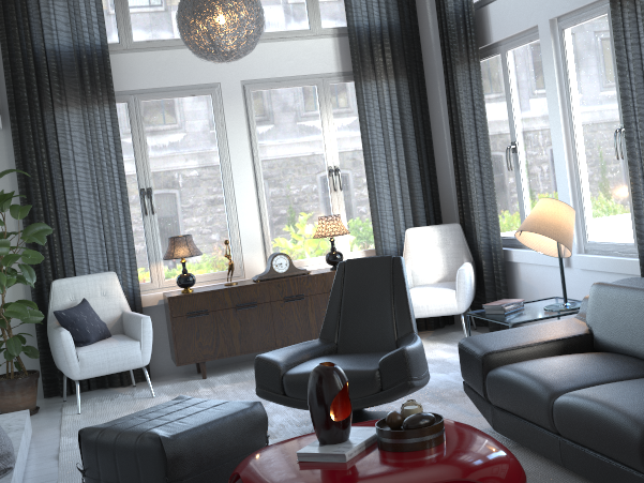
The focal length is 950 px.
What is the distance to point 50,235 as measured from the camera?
6.74 metres

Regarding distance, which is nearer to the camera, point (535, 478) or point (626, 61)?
point (535, 478)

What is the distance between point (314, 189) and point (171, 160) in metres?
1.09

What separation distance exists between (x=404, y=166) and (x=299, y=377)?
10.2ft

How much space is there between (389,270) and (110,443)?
182 centimetres

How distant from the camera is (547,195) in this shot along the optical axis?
627 cm

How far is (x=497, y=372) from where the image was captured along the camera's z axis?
13.4ft

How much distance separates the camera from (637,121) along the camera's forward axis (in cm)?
486

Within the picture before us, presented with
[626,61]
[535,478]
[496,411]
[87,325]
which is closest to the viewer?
[535,478]

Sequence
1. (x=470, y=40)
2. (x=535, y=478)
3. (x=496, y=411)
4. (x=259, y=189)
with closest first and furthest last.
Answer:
(x=535, y=478)
(x=496, y=411)
(x=470, y=40)
(x=259, y=189)

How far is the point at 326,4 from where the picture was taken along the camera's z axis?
7308 millimetres

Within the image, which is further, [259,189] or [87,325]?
[259,189]

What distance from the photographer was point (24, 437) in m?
5.10

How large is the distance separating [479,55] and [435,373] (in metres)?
2.33

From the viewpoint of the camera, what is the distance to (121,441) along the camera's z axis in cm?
381

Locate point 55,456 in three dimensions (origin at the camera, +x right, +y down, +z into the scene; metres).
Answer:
(-1.39, 1.13, 5.13)

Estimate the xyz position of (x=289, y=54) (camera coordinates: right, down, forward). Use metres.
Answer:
(-0.24, -1.43, 7.23)

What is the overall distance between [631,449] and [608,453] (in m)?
0.19

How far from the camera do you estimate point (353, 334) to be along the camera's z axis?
5.06m

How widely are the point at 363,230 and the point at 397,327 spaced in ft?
8.33

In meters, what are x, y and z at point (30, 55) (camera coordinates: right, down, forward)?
(-2.00, -1.28, 6.64)

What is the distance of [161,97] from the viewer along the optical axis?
23.0 feet

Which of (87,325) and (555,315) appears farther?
(87,325)
